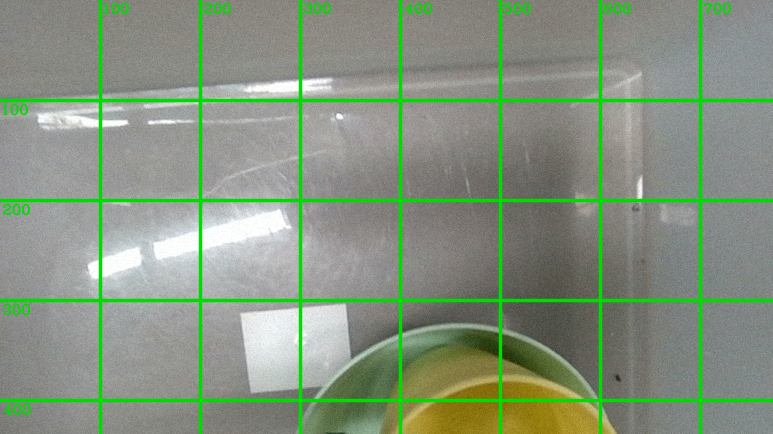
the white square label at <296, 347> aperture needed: 45mm
